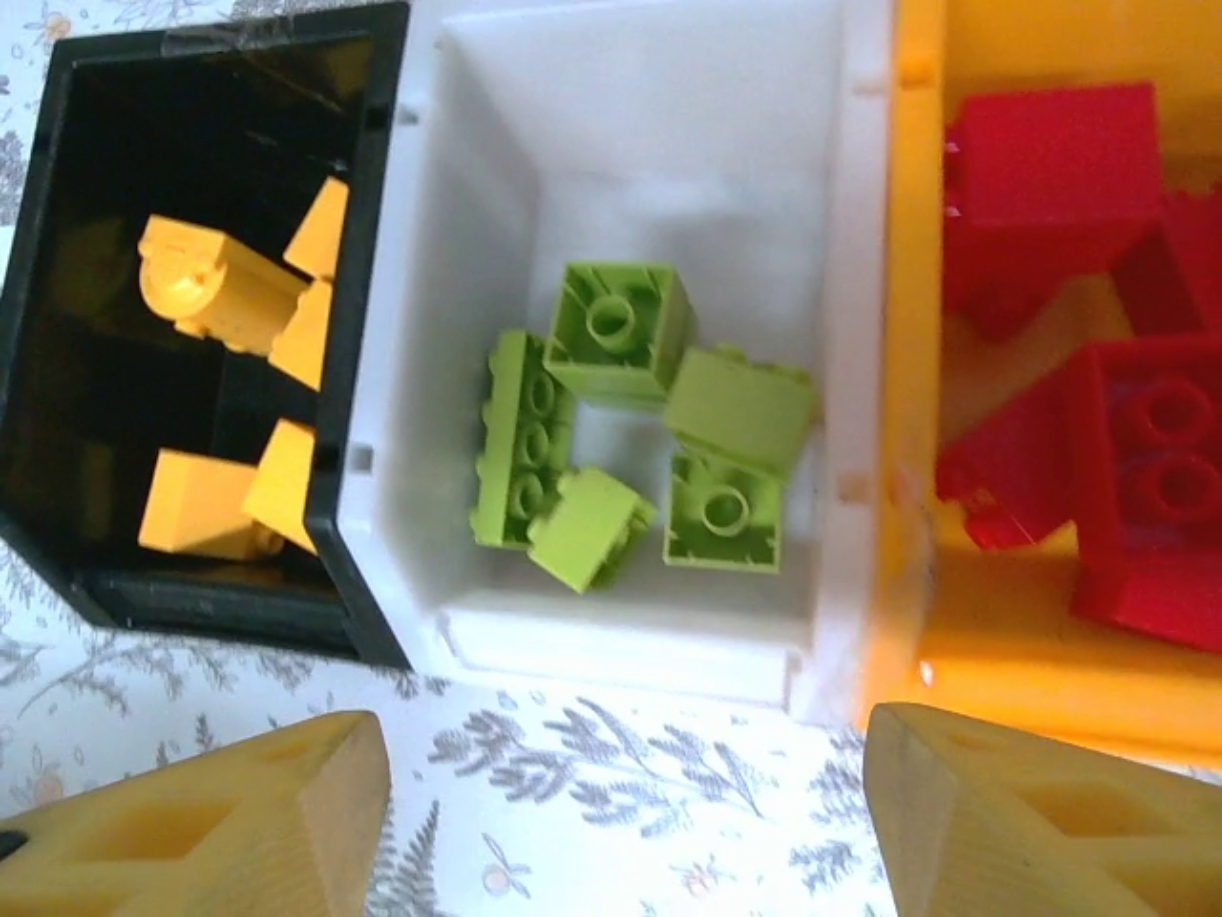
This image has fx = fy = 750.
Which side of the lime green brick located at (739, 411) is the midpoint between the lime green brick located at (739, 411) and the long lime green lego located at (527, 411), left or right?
left
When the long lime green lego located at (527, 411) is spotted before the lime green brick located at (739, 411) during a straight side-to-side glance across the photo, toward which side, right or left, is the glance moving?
right
